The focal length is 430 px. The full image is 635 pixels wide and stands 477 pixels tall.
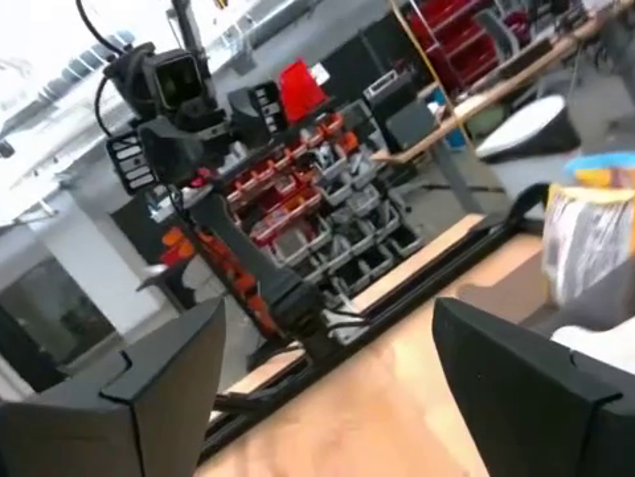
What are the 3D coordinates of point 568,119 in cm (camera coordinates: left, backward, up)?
(-113.4, -202.1, 53.8)

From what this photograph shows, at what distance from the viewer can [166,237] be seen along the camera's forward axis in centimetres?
276.5

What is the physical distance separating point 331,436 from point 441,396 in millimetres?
151

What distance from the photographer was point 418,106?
224.3 centimetres

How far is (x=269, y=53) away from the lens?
15.564 feet

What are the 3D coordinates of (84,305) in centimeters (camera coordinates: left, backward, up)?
(266.2, -466.4, -76.1)

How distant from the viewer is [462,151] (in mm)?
3617

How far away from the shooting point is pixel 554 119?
1957 millimetres

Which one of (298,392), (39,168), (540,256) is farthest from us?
(39,168)

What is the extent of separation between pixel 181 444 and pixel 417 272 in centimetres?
70.0

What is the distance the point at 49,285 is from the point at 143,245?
1266 mm

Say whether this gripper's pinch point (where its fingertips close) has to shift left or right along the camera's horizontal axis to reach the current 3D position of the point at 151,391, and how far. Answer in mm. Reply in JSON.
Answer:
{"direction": "left", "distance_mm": 27}

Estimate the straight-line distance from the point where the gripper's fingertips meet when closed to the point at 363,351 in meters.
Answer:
0.590

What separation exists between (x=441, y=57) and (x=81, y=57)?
3495 mm

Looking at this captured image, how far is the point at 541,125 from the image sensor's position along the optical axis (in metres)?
1.959

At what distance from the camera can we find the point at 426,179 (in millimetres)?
4295

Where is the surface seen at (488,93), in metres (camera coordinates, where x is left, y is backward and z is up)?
(-0.882, -2.282, 0.751)

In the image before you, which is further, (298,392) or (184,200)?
(184,200)

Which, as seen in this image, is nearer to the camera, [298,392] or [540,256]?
[540,256]

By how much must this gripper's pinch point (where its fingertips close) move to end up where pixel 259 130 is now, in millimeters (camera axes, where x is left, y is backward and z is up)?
(59, -307, 125)

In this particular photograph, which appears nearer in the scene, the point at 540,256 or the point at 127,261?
the point at 540,256

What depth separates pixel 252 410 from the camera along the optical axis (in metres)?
0.667

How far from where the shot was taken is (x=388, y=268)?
2.321m

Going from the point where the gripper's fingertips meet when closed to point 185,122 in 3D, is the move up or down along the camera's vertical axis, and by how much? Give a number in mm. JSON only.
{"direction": "up", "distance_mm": 131}

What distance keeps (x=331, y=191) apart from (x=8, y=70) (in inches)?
121.14

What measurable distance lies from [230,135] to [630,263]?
0.380 metres

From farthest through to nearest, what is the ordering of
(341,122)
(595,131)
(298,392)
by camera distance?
(595,131)
(341,122)
(298,392)
